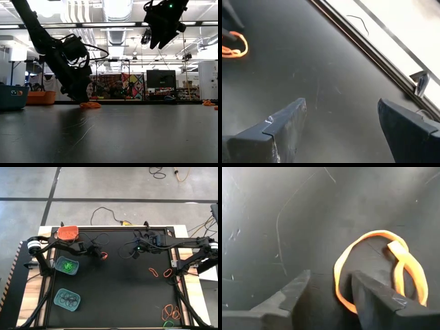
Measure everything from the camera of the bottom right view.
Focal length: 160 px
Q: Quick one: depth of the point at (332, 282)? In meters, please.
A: about 0.106 meters
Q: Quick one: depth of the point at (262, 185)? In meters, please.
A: about 0.124 meters
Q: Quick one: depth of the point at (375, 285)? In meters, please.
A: about 0.083 meters
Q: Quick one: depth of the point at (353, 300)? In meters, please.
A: about 0.105 meters
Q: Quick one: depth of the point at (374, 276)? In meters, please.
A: about 0.109 meters
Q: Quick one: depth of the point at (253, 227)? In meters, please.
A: about 0.113 meters
